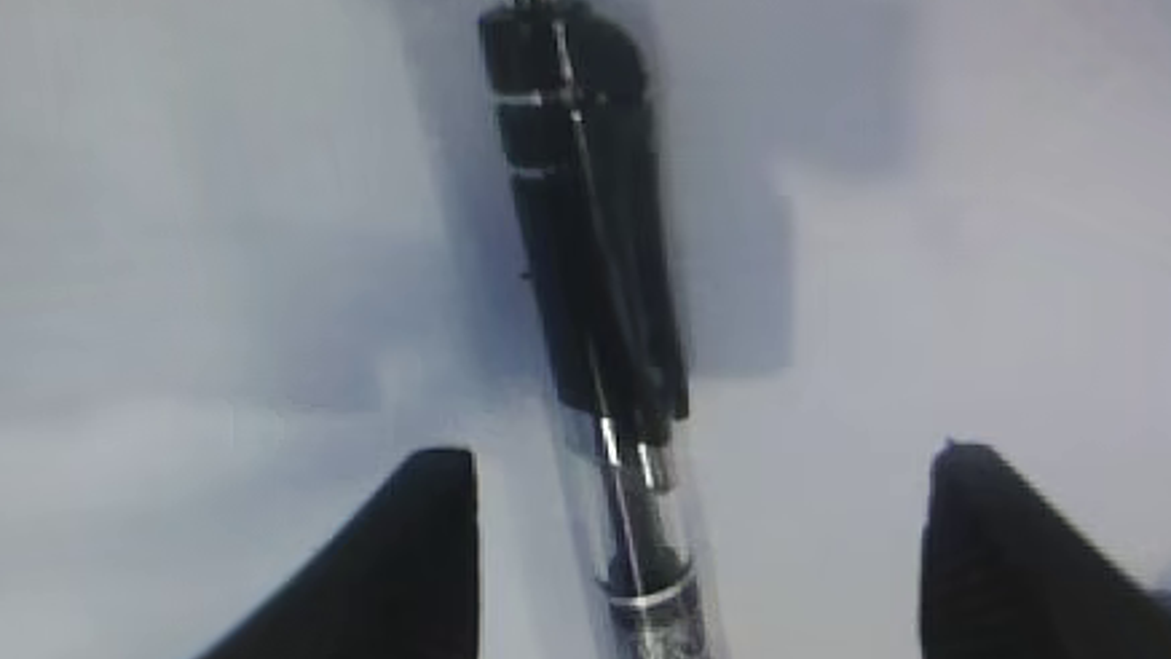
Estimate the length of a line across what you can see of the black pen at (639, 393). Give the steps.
True size: about 1.3 cm
Edge pixels: (563, 409), (684, 385)
Size in pixels = sqrt((684 - 563)^2 + (409 - 385)^2) = 123 px
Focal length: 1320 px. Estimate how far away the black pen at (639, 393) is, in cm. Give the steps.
Distance from the camera = focal length * true size / size in pixels = 1320 * 1.3 / 123 = 14.0 cm
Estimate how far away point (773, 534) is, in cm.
15.7
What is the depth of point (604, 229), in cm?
13.5
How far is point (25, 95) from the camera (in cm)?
13.2
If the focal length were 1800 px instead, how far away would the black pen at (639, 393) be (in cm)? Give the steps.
Distance from the camera = focal length * true size / size in pixels = 1800 * 1.3 / 123 = 19.0 cm
